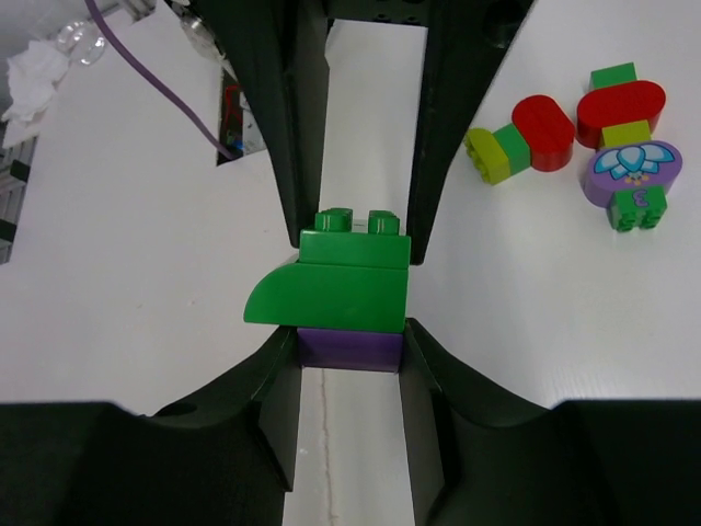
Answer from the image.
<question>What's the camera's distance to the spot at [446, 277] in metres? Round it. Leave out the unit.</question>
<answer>0.39</answer>
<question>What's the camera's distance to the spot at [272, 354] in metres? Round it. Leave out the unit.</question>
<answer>0.11</answer>
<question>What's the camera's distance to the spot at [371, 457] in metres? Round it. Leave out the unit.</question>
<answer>0.36</answer>
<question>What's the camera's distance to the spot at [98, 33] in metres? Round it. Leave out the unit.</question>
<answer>0.73</answer>
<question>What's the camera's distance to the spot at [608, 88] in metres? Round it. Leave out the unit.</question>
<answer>0.35</answer>
